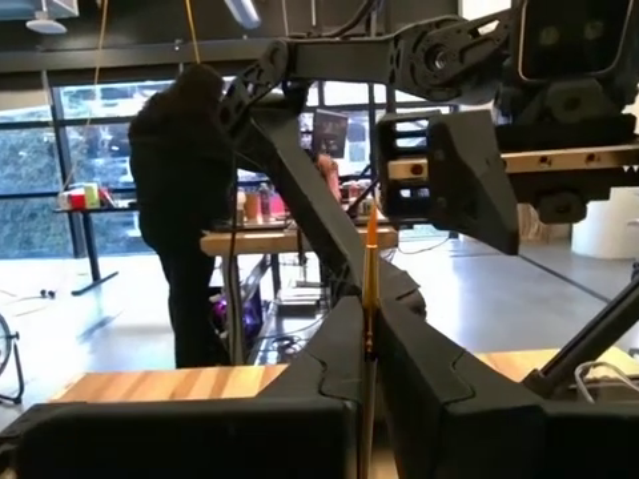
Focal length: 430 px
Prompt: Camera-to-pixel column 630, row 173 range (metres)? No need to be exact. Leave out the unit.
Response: 0.2

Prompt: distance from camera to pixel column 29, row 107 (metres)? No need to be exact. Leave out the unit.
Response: 4.5

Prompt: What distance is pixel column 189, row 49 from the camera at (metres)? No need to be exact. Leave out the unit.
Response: 4.3

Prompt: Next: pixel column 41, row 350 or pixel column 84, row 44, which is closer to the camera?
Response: pixel column 41, row 350

